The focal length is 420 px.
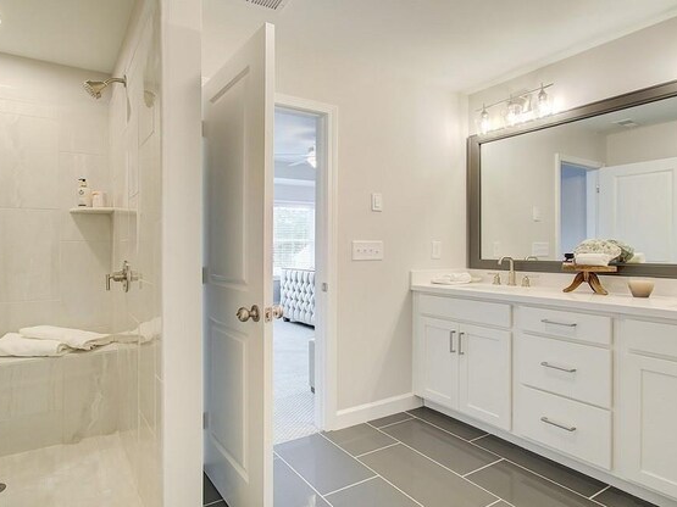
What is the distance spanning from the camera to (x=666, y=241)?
2262mm

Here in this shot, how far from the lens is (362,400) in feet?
8.97

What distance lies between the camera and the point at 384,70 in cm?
282

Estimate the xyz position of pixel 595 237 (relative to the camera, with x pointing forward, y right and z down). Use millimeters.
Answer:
(2539, 1545, -99)

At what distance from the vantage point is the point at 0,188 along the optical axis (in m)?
2.34

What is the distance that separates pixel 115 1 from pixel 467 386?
2734 millimetres

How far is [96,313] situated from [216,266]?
1.31 m

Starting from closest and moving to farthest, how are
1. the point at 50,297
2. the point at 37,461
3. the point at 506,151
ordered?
1. the point at 37,461
2. the point at 50,297
3. the point at 506,151

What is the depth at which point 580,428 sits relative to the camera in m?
2.03

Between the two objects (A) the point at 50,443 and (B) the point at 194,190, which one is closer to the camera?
(B) the point at 194,190

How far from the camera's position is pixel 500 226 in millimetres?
3098

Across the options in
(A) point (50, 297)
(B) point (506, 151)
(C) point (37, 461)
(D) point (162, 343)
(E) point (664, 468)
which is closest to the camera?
(D) point (162, 343)

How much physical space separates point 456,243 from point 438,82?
1.19 metres

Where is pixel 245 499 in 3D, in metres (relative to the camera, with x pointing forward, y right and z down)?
(1.61, -0.36, 0.94)

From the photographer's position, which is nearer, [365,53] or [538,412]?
[538,412]

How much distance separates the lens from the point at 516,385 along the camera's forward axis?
2.32 meters

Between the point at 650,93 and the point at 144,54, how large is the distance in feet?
8.34

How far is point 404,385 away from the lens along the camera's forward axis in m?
2.94

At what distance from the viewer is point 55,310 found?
251cm

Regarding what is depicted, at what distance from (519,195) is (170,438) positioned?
2.67 meters

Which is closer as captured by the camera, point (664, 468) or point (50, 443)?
point (664, 468)

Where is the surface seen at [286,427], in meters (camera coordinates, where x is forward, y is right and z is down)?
(2.63, -0.33, 1.09)

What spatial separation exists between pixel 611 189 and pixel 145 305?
2.59m
